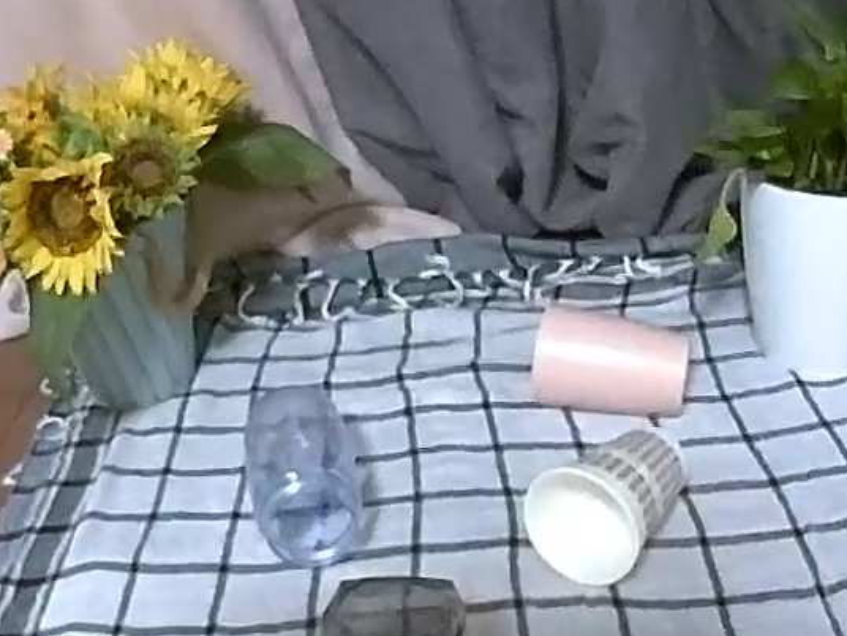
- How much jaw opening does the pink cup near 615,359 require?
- 6.7 centimeters
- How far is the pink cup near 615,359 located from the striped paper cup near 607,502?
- 15.1 centimeters
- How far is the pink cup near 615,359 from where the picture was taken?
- 64.9 centimeters
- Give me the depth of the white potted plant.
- 63.5 centimeters
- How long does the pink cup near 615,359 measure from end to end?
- 10.7 centimeters
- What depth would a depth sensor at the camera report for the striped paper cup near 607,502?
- 52.1 centimeters
